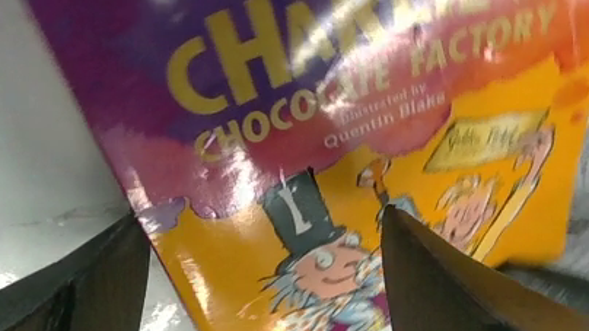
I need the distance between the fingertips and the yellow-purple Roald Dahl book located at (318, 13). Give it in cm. 5.9 cm
